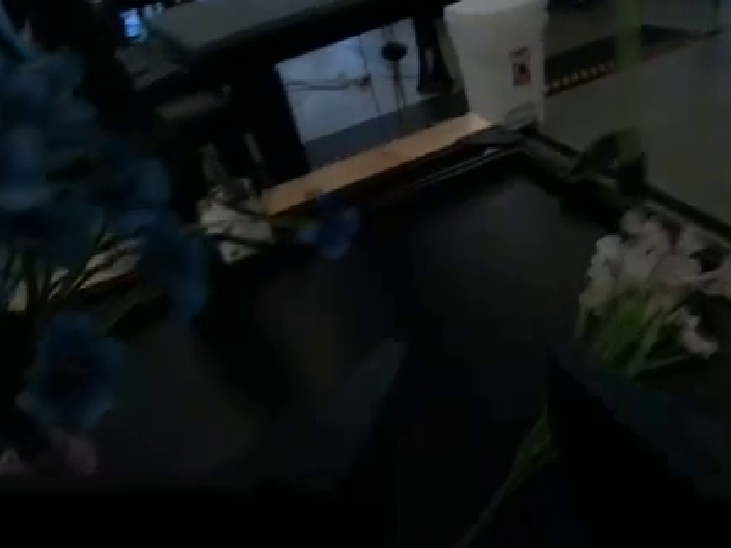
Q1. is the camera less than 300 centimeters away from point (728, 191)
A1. yes

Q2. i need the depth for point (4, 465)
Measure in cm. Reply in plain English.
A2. The distance from the camera to point (4, 465) is 31.8 centimeters.

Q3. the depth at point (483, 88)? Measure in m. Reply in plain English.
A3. Measured from the camera, point (483, 88) is 2.472 meters away.

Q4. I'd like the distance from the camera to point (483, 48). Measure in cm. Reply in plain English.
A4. Relative to the camera, point (483, 48) sits at a depth of 232.8 centimeters.

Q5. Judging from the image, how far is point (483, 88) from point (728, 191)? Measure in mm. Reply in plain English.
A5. The Euclidean distance from point (483, 88) to point (728, 191) measures 1152 millimeters.

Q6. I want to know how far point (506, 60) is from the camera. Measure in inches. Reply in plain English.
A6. The camera sees point (506, 60) at a depth of 92.4 inches.

